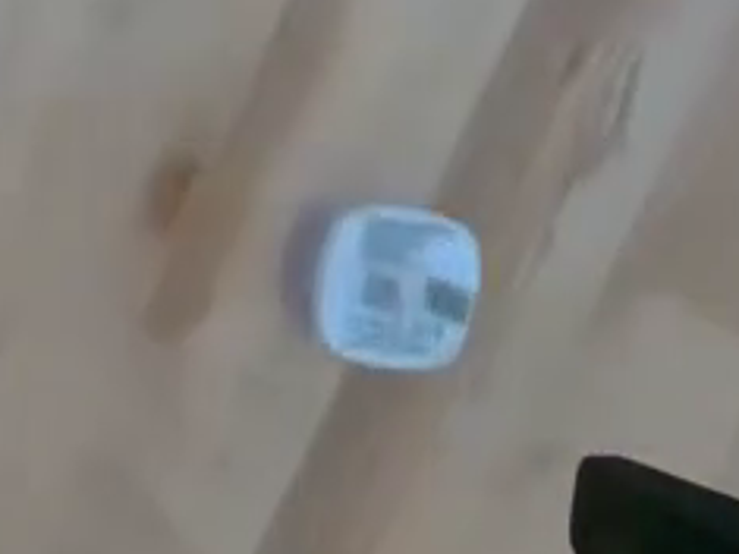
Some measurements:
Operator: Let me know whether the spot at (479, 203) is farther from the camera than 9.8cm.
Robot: yes
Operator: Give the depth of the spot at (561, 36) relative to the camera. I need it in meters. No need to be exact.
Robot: Close to 0.24m.
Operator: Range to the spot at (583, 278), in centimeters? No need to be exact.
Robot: That's 25cm.
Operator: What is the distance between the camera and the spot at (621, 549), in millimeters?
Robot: I'd estimate 104mm.
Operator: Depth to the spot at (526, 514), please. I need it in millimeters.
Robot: About 250mm from the camera.
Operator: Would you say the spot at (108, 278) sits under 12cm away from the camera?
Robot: no
